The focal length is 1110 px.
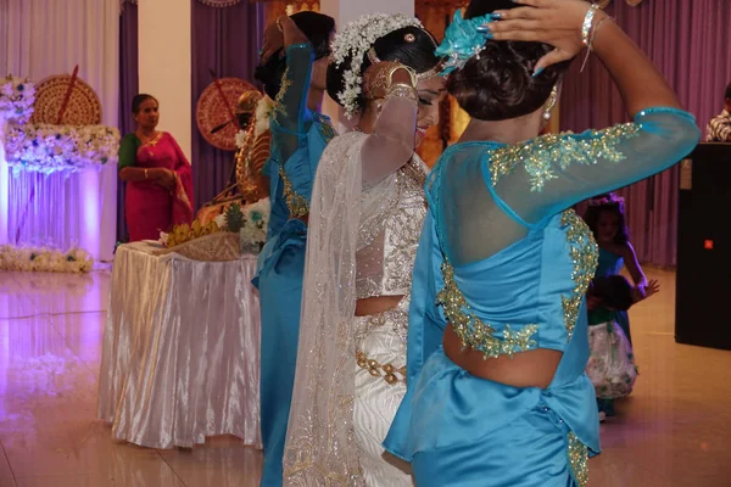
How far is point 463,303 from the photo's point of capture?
6.91 feet

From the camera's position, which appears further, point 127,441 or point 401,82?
point 127,441

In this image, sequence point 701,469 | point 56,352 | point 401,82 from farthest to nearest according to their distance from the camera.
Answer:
1. point 56,352
2. point 701,469
3. point 401,82

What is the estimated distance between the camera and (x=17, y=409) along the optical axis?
5703mm

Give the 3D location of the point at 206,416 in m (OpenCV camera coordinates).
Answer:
(-0.72, 0.79, 5.03)

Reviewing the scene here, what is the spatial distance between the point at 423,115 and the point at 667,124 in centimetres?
128

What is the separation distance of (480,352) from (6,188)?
35.1ft

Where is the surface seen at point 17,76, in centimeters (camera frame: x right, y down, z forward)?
(-384, -185, 1222)

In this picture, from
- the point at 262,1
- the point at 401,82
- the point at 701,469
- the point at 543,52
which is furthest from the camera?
the point at 262,1

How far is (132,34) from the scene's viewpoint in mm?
12641

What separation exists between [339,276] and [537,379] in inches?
33.0

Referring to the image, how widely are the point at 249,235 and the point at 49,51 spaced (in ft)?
26.8

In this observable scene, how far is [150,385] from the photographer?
16.0ft

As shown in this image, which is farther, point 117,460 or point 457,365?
point 117,460

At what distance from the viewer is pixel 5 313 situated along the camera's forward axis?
28.3ft

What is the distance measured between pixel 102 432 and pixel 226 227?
3.86ft

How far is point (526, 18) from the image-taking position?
6.40ft

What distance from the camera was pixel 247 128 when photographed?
538cm

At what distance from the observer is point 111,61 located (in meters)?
12.4

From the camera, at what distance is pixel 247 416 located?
5.05m

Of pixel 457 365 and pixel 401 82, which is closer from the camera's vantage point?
pixel 457 365

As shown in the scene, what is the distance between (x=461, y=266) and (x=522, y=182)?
219 mm

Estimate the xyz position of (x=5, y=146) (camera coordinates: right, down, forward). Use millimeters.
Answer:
(-3786, -1019, 11641)
